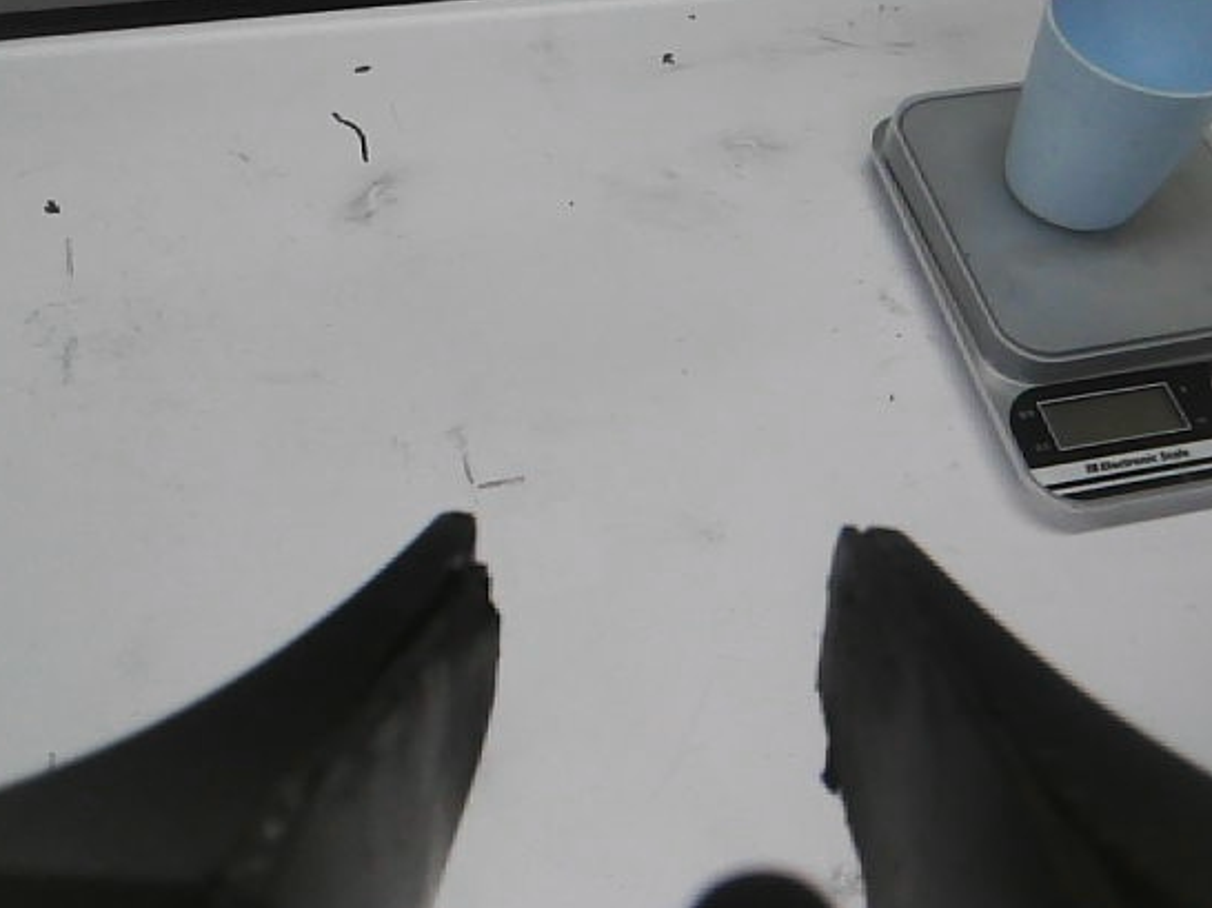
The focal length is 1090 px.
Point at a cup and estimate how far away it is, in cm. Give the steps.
Pixel: (1124, 87)
Edges: (1028, 72), (1210, 123)
Span in the image = √((1210 - 1028)² + (123 - 72)²) = 189 px
True span ≈ 6.4 cm
Depth = focal length × true span / span in the image = 1090 × 6.4 / 189 = 36.9 cm
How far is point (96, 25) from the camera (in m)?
0.523
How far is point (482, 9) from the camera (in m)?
0.550
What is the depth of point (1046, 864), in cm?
7.1
